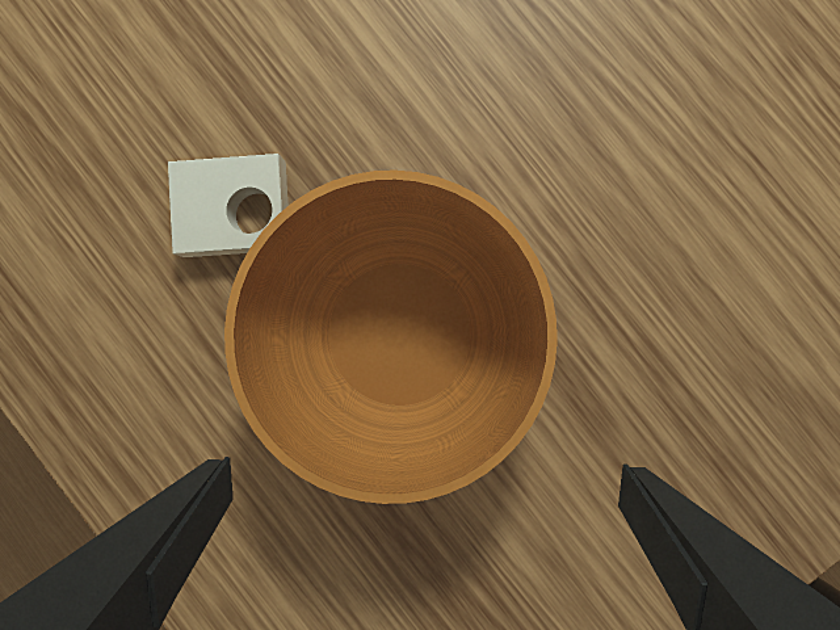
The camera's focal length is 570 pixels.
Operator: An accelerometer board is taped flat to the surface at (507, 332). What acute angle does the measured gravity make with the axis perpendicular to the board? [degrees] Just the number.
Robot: 53
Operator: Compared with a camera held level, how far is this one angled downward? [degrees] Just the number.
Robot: 88
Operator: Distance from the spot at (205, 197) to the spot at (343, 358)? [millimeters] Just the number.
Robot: 125
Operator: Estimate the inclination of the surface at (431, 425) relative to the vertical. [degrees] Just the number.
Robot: 43
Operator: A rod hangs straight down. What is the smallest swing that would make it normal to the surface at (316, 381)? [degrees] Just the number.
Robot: 45
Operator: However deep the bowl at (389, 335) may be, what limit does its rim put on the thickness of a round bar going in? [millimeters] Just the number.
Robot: 151
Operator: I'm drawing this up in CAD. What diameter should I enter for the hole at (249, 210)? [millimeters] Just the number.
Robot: 27
